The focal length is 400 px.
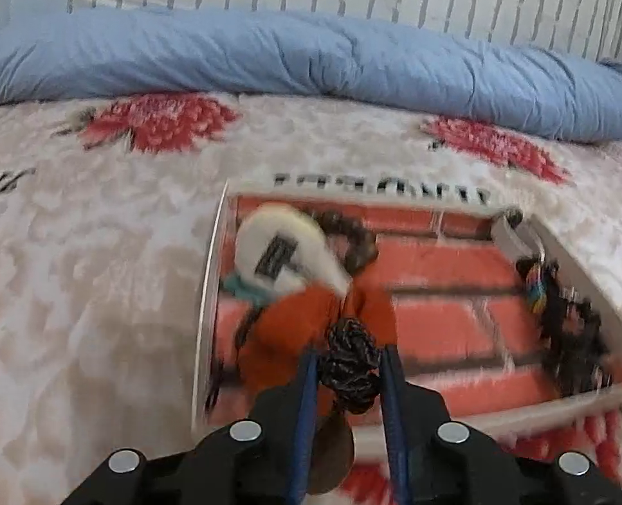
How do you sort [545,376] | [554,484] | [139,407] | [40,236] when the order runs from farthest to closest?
[40,236], [545,376], [139,407], [554,484]

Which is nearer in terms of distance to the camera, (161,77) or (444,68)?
(161,77)

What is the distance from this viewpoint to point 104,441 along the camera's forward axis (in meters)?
0.177

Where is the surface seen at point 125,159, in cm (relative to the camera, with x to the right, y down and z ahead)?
(-22.9, -11.4, 44.2)

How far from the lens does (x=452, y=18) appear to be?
1008mm

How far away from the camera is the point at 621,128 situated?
0.719m

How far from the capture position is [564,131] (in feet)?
2.467

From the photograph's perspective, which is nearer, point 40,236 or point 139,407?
point 139,407

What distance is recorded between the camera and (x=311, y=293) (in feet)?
0.721

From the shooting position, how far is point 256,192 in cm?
35.5

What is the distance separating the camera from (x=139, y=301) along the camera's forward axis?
26.4 centimetres

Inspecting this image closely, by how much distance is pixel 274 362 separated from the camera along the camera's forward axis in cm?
19.9

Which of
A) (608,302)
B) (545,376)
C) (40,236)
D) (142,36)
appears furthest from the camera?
(142,36)

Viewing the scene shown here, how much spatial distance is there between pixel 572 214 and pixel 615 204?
20.5cm

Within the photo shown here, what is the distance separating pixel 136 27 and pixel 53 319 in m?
0.665

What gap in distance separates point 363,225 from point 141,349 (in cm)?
23.2

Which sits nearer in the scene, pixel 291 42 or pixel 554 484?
pixel 554 484

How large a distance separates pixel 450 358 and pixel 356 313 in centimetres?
8.8

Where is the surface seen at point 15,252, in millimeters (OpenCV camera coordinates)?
(-268, -2, 286)

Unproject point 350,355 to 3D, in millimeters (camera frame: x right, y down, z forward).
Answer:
(13, 34, 127)

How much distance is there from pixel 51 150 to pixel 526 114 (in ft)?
2.899

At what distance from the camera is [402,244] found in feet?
1.178

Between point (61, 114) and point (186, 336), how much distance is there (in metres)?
0.575
